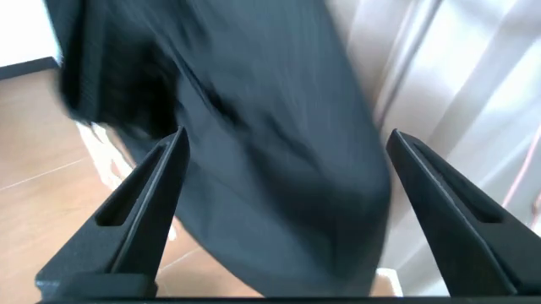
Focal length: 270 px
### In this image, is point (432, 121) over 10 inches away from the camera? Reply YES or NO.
YES

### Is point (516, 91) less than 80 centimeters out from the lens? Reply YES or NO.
YES

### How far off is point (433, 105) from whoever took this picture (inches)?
28.1 inches

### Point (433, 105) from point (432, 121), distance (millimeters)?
55 millimeters

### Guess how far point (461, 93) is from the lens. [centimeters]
65.0 centimeters

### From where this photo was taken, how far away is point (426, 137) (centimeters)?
78.4 centimeters

